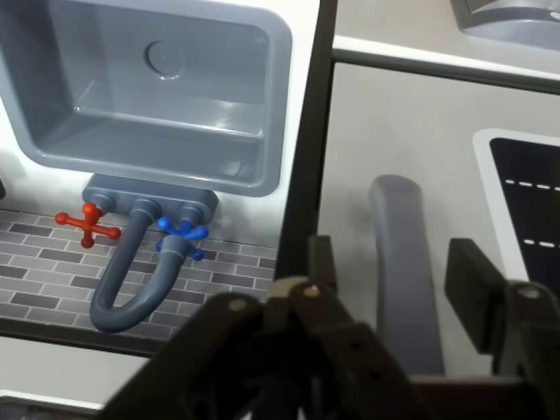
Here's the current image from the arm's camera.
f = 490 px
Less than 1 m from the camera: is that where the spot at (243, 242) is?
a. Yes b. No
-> a. Yes
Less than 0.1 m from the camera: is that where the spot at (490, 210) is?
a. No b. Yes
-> a. No
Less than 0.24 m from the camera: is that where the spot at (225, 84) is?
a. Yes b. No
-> b. No
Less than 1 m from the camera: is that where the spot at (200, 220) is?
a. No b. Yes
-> b. Yes
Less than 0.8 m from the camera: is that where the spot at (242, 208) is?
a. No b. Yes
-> b. Yes
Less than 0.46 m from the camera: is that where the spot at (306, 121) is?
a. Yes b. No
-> a. Yes
